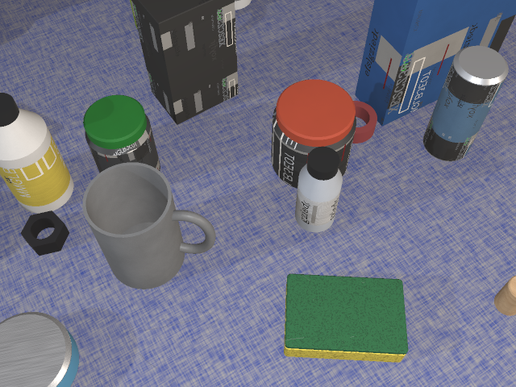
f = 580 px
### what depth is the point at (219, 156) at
675 mm

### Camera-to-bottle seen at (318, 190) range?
558 mm

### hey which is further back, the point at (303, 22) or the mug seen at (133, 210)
the point at (303, 22)

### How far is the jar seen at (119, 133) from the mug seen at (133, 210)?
82 mm

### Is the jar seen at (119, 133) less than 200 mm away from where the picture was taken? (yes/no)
no

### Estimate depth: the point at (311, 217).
597 mm

